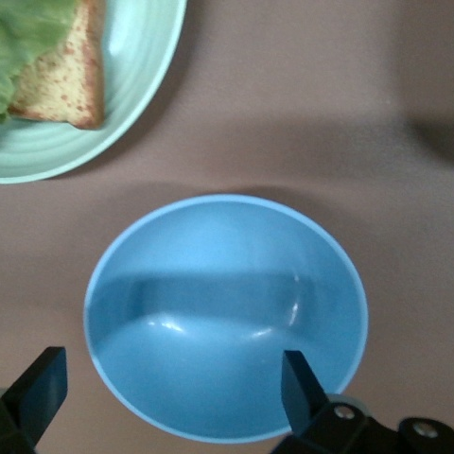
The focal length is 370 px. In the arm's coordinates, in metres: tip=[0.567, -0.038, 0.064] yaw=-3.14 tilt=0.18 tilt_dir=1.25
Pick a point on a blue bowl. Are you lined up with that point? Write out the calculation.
Blue bowl: at (218, 283)
Spot straight below the gripper: (187, 304)
Gap right in the image ≈ 0.020 m
Gap up in the image ≈ 0.014 m
Image right, in the arm's axes = (cos(yaw), sin(yaw)) = (cos(-3.14), sin(-3.14)) = (-1.000, -0.002)
Image up, in the arm's axes = (-sin(yaw), cos(yaw)) = (0.002, -1.000)
Move = gap right · image right + gap up · image up = 0.020 · (-1.000, -0.002) + 0.014 · (0.002, -1.000) = (-0.020, -0.014) m
Goal = tip + move = (0.567, -0.038) + (-0.020, -0.014) = (0.547, -0.052) m
Distance to move = √((-0.020)² + (-0.014)²) = 0.024 m
Lined up (within 0.02 m)? 0.024 ≥ 0.02, so no
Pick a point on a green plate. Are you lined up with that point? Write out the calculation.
Green plate: at (17, 150)
Spot straight below the gripper: (187, 304)
Gap right in the image ≈ -0.091 m
Gap up in the image ≈ 0.095 m
Image right, in the arm's axes = (cos(yaw), sin(yaw)) = (cos(-3.14), sin(-3.14)) = (-1.000, -0.002)
Image up, in the arm's axes = (-sin(yaw), cos(yaw)) = (0.002, -1.000)
Move = gap right · image right + gap up · image up = -0.091 · (-1.000, -0.002) + 0.095 · (0.002, -1.000) = (0.091, -0.095) m
Goal = tip + move = (0.567, -0.038) + (0.091, -0.095) = (0.658, -0.133) m
Distance to move = √(0.091² + (-0.095)²) = 0.132 m
Lined up (within 0.02 m)? 0.132 ≥ 0.02, so no
